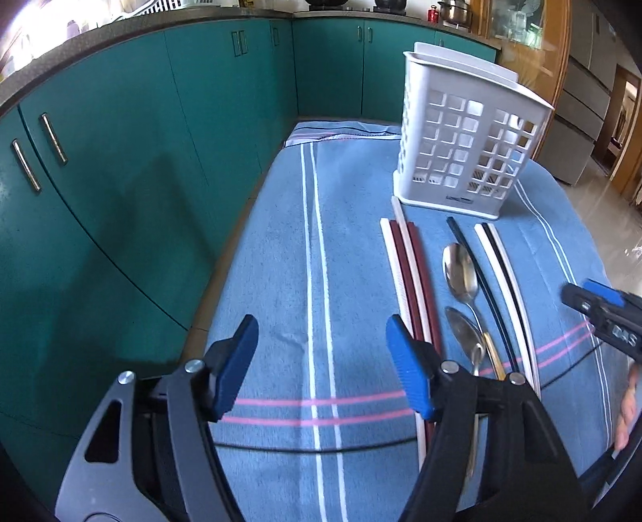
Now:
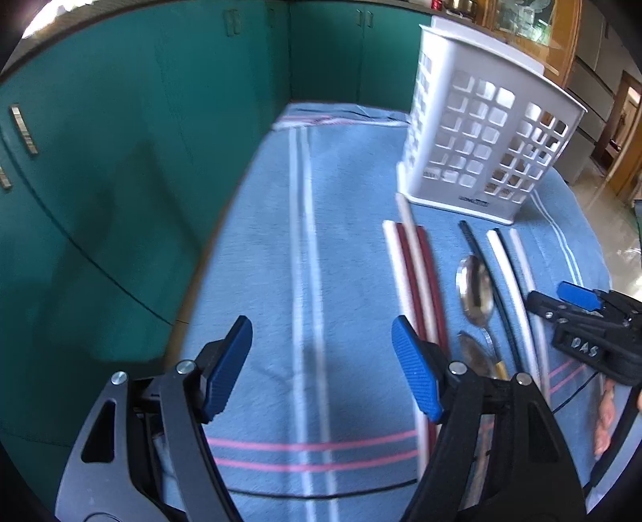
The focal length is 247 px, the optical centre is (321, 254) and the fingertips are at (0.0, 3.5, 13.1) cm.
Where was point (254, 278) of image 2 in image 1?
[272, 266]
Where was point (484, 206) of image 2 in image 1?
[468, 203]
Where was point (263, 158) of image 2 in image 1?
[276, 171]
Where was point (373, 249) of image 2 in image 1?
[370, 241]
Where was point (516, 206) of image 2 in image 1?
[498, 201]
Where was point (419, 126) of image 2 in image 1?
[406, 138]
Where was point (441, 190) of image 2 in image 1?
[429, 192]
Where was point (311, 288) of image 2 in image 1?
[318, 272]
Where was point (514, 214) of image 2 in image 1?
[498, 209]
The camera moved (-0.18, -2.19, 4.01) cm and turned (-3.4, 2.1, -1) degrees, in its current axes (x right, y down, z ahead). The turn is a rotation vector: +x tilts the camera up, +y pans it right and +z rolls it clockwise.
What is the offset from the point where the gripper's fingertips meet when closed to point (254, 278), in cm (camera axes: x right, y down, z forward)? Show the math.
In image 1: (272, 266)
Lens distortion: small
Corrected for the turn = (272, 266) rotated by (3.4, -2.1, 1) degrees = (262, 250)
Disparity in y = 250 − 278 = -28 px
Pixels from centre = 250 − 254 = -4 px
Depth = (focal length × move down − pixels from centre × move ahead) / disparity = (247 × (-2.19) − (-4) × 4.01) / (-28) = (-540.93 − (-16.04)) / (-28) = -524.89 / (-28) = 18.7 cm
Right of the camera = (x − centre x) × depth / focal length = (254 − 321) × 18.7 / 247 = -5.1 cm
Down from the camera = (y − centre y) × depth / focal length = (278 − 254) × 18.7 / 247 = 1.8 cm
From the fingertips = (right, down, depth) − fingertips = (-5.1, 1.8, 18.7) − (0.0, 3.5, 13.1) = (-5.1, -1.7, 5.6) cm
If I closed now, would that point be between the fingertips? no
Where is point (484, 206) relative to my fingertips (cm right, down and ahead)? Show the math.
In image 1: (468, 203)
Lens distortion: too large to triangulate
Depth ≈ 20.7 cm
Right of the camera ≈ 16.5 cm
Down from the camera ≈ -4.9 cm
From the fingertips = (right, down, depth) − fingertips = (16.5, -4.9, 20.7) − (0.0, 3.5, 13.1) = (16.5, -8.4, 7.6) cm
If I closed now, would that point be between the fingertips? no
